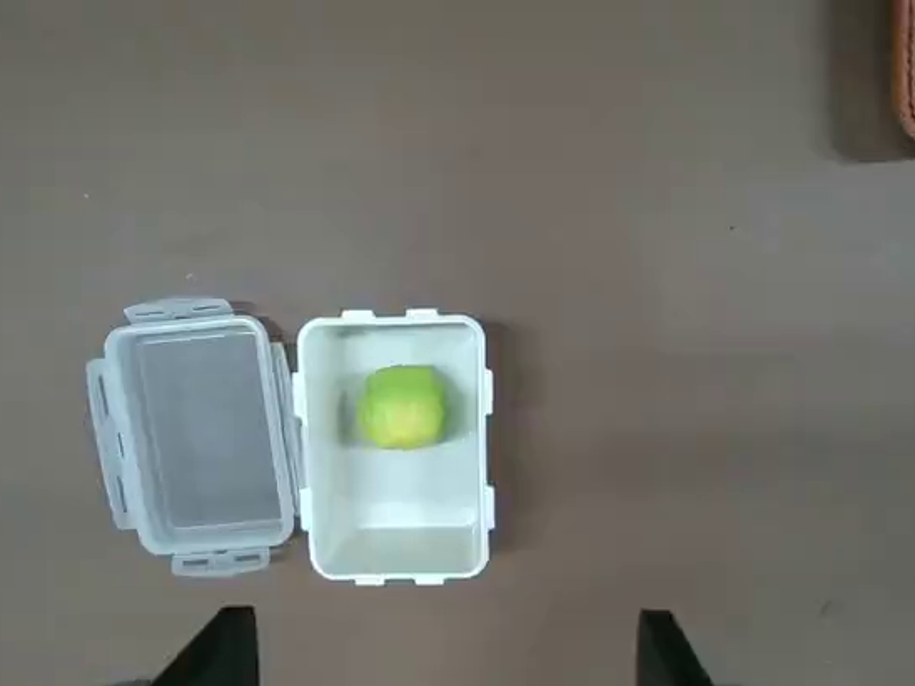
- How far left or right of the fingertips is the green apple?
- 65 millimetres to the left
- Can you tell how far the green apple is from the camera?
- 528 millimetres
